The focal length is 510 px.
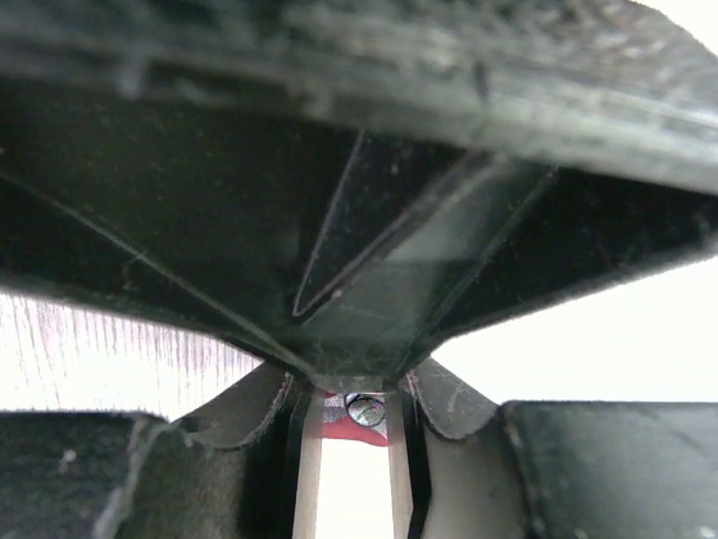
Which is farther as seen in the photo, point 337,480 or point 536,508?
point 337,480

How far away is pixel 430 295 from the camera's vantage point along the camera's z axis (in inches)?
2.72

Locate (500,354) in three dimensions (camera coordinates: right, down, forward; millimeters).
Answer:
(49, 30, 175)

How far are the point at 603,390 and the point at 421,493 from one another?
0.526ft

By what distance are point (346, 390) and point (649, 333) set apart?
143 millimetres

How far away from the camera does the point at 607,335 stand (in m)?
0.180

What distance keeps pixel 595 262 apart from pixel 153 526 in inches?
1.73

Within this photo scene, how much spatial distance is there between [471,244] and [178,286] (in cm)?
3.6

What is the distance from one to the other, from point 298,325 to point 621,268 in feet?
0.145

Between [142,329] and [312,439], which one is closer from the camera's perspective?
[312,439]

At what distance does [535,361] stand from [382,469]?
0.222 feet

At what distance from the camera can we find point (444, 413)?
3.09 inches

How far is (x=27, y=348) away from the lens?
0.477ft

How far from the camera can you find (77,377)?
0.496 ft

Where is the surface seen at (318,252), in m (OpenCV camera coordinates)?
(-0.005, -0.002, 0.063)

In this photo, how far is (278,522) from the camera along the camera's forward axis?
0.066m

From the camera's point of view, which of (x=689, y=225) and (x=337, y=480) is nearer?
(x=689, y=225)

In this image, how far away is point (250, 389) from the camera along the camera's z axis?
91 mm

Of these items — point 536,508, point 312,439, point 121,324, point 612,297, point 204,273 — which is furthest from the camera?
point 612,297

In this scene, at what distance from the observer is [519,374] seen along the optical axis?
0.179 meters

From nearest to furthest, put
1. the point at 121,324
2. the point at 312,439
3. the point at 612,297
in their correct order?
the point at 312,439 < the point at 121,324 < the point at 612,297

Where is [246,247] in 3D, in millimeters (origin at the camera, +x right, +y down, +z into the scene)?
(-14, -3, 61)

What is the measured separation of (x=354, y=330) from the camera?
2.97 inches
